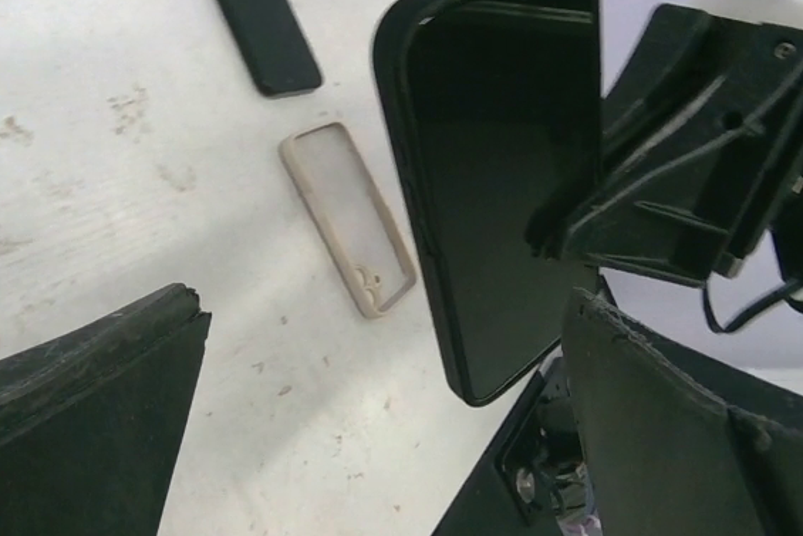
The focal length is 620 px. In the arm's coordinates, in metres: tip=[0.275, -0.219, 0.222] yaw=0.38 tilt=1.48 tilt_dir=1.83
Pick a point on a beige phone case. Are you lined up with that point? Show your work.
Beige phone case: at (320, 155)
Where the gripper would land, going straight down: (17, 421)
Offset right in the image ≈ 0.151 m
Offset up in the image ≈ 0.229 m
Image right, in the arm's axes = (cos(yaw), sin(yaw)) = (cos(0.38), sin(0.38)) = (0.929, 0.371)
Image up, in the arm's axes = (-sin(yaw), cos(yaw)) = (-0.371, 0.929)
Move = offset right × image right + offset up × image up = 0.151 × (0.929, 0.371) + 0.229 × (-0.371, 0.929) = (0.055, 0.269) m
Goal = tip + move = (0.275, -0.219) + (0.055, 0.269) = (0.330, 0.050) m
Length of the move = √(0.055² + 0.269²) = 0.275 m
Lined up (within 0.02 m)? 0.275 ≥ 0.02, so no
